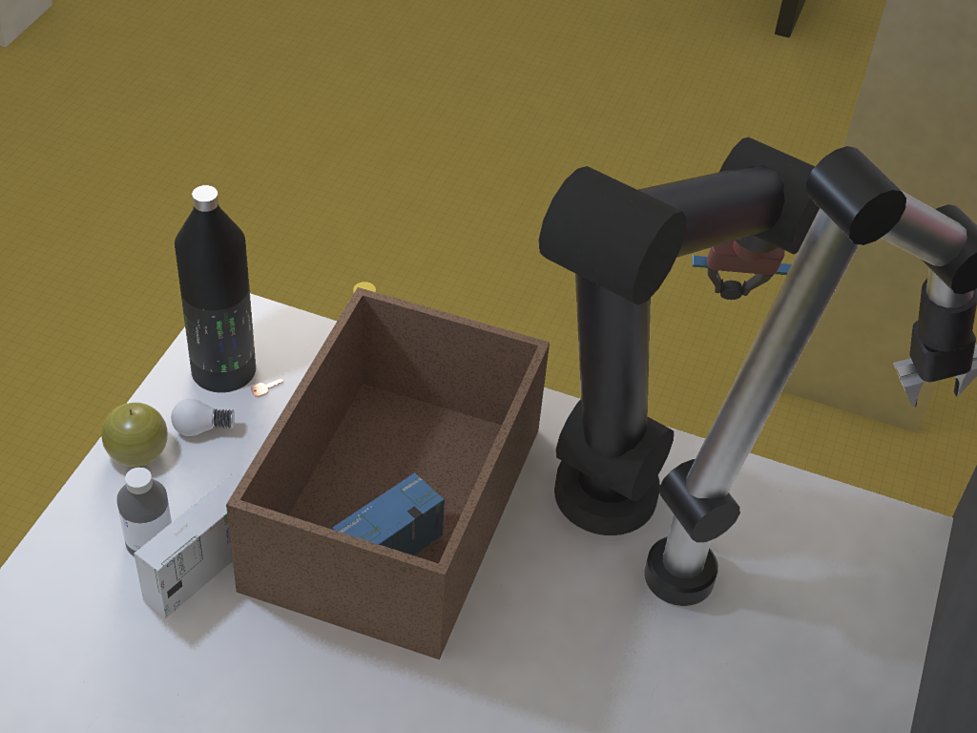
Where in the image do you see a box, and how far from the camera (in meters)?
[400, 517], 1.746 meters

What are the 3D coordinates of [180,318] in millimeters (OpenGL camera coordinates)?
(-694, 109, -3294)

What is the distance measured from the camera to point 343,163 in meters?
3.705

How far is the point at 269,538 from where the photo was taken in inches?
64.78

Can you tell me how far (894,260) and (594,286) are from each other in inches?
62.58

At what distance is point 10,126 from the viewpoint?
12.235 feet

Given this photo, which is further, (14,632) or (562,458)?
(562,458)

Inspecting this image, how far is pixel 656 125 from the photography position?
3.891 m

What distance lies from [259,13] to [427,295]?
1.232m

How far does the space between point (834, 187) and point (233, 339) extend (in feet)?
2.778

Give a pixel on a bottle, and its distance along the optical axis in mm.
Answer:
(216, 296), 1838 mm

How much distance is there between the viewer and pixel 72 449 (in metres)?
3.017

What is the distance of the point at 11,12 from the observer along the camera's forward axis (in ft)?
12.905

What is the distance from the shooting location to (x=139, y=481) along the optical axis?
1702 mm

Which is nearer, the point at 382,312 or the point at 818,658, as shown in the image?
the point at 818,658

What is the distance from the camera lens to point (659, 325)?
3368 mm

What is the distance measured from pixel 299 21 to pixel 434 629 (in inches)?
110.85

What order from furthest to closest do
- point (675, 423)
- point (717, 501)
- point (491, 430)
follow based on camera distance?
point (675, 423), point (491, 430), point (717, 501)

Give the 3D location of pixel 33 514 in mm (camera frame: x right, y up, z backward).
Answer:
(-902, -294, -2897)
